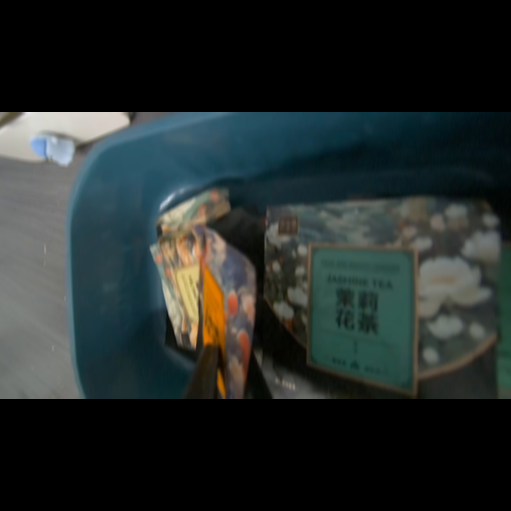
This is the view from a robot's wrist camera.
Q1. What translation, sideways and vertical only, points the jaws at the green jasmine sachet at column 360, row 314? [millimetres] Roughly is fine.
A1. Move 50mm to the right and 25mm up.

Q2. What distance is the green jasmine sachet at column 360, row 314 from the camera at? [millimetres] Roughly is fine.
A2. About 81mm.

